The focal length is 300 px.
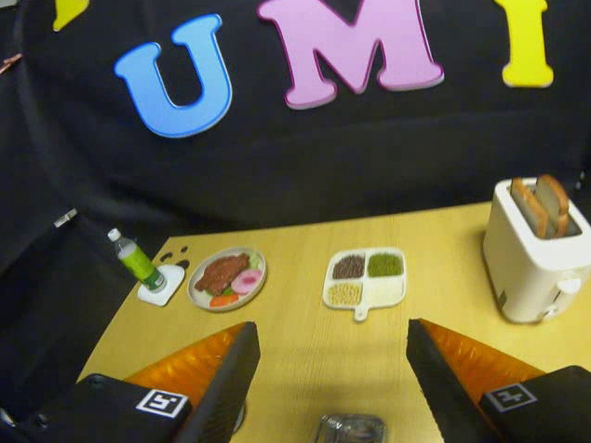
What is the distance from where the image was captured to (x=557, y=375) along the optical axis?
0.192 feet

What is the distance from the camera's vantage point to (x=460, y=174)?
0.658 m

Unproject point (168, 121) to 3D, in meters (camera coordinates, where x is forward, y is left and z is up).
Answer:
(0.716, 0.341, 0.294)

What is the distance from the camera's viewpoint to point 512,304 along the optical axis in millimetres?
342

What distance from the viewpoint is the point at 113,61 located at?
61.4cm

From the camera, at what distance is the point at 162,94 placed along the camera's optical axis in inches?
26.19

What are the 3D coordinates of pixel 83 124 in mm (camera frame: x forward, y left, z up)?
(765, 704, 343)

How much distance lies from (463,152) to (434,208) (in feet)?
0.619

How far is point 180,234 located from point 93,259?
414 millimetres

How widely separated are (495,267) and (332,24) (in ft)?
2.016

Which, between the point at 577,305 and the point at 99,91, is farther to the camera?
the point at 99,91

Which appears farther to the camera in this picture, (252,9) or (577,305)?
(252,9)

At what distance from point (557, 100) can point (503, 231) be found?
0.472 metres

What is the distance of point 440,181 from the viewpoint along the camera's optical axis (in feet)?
2.245

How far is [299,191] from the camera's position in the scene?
78.4cm

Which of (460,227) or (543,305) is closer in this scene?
(543,305)

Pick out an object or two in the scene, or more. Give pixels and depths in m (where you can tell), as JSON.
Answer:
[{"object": "wooden table", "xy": [327, 347], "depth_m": 0.475}, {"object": "white divided tray", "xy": [366, 280], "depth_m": 0.572}, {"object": "white toaster", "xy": [539, 255], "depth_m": 0.272}, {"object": "white coaster", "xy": [161, 287], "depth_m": 0.754}, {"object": "green bottle", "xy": [136, 261], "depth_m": 0.690}, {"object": "small shiny plate", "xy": [349, 439]}]

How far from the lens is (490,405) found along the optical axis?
0.195ft
